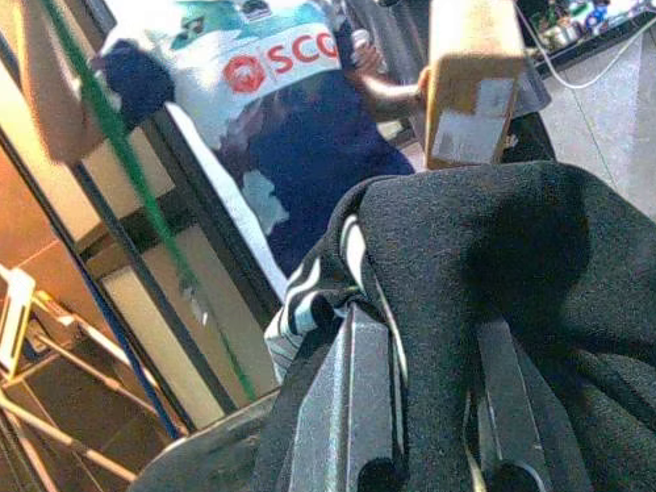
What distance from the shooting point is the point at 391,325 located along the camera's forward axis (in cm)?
8.8

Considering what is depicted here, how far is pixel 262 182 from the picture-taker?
963mm

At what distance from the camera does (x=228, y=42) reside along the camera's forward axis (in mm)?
904

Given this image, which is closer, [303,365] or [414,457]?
[414,457]

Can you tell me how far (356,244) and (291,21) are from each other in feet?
3.058

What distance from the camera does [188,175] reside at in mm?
1047

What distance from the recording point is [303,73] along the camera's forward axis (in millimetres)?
944

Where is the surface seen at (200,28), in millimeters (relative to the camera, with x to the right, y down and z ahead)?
(-217, -371, 896)

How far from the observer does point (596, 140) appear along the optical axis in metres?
1.592

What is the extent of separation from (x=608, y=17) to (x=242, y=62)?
1422 millimetres

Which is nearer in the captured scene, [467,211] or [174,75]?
[467,211]

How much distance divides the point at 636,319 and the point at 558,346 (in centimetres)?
1.7

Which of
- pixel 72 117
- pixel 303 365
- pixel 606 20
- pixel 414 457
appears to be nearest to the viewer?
pixel 414 457

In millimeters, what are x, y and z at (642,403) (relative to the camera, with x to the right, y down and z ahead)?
(64, 32, 105)

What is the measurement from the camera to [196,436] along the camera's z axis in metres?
0.563

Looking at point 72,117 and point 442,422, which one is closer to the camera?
point 442,422

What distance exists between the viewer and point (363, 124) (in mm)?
999

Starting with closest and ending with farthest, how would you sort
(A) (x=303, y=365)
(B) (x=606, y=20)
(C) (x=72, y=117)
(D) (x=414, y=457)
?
1. (D) (x=414, y=457)
2. (A) (x=303, y=365)
3. (C) (x=72, y=117)
4. (B) (x=606, y=20)

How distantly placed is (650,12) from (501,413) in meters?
1.744

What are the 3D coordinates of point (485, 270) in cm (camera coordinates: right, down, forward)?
(3.1, 0.5, 10.2)

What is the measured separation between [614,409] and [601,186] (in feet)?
0.158

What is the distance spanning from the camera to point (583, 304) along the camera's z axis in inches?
4.27
